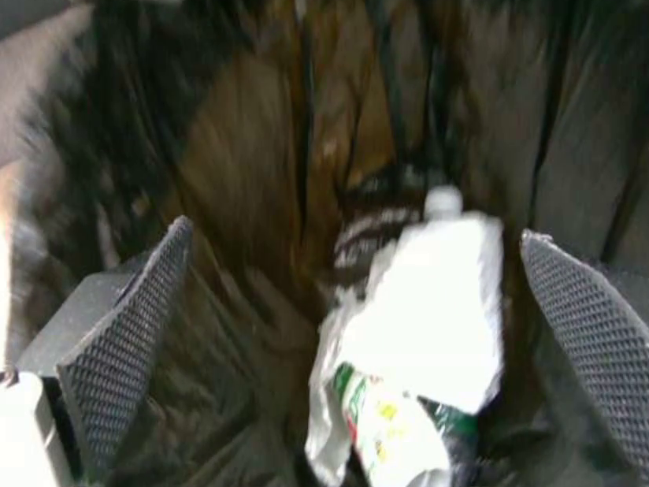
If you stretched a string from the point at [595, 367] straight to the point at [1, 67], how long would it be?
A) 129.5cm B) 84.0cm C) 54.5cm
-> B
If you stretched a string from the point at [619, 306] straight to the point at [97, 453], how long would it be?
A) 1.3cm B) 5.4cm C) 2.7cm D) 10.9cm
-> D
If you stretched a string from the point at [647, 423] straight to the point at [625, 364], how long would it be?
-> 0.9cm
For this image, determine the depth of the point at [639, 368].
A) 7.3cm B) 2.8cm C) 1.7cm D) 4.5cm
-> A
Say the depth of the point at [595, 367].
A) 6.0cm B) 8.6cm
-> B
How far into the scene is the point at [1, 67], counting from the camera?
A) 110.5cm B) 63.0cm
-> B
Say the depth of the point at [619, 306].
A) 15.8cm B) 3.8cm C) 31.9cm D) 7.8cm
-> D
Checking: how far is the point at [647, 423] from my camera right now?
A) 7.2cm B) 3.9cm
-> A
